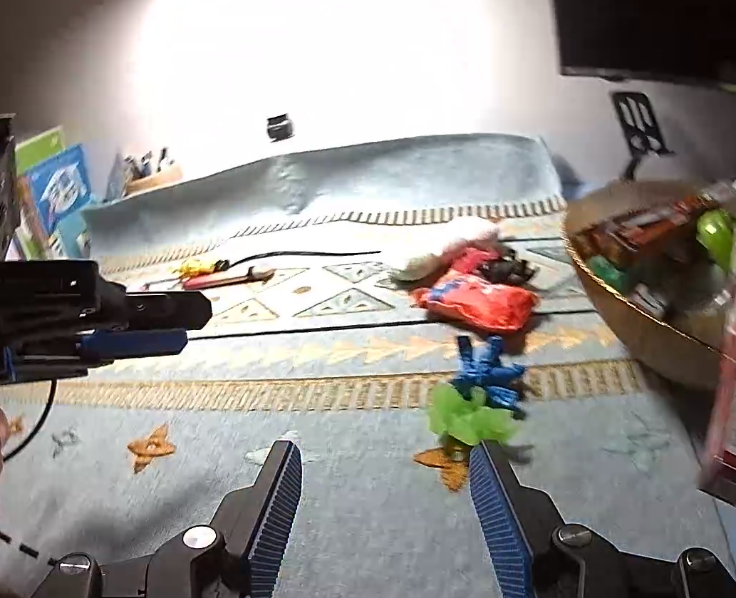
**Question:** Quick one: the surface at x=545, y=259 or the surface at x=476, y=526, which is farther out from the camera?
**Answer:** Between the surface at x=476, y=526 and the surface at x=545, y=259, the greater distance from the camera belongs to the surface at x=545, y=259.

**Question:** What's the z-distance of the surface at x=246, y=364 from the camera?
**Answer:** Looking through the camera, the surface at x=246, y=364 is about 32.5 cm away.

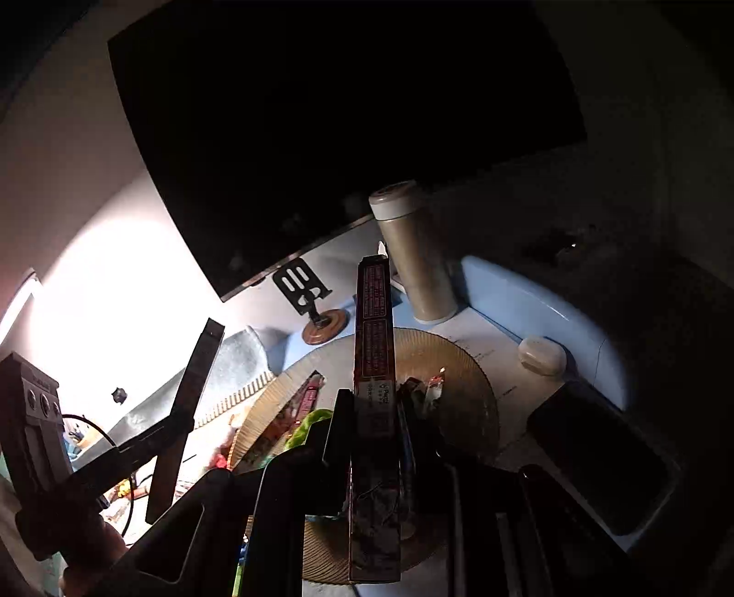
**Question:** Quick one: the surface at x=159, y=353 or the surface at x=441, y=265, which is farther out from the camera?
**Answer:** Between the surface at x=441, y=265 and the surface at x=159, y=353, the greater distance from the camera belongs to the surface at x=159, y=353.

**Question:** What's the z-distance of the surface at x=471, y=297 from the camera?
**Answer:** Looking through the camera, the surface at x=471, y=297 is about 40.2 cm away.

